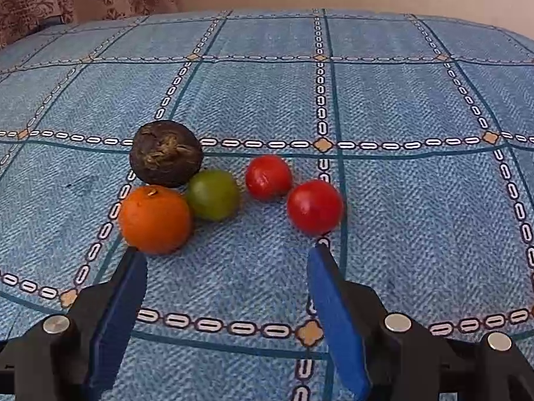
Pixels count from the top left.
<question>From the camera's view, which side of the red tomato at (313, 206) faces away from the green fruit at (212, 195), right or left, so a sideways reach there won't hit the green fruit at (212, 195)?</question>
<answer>right</answer>
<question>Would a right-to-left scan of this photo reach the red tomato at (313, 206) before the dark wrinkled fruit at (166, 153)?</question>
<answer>yes</answer>
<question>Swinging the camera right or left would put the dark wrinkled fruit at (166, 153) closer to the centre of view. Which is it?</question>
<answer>left</answer>
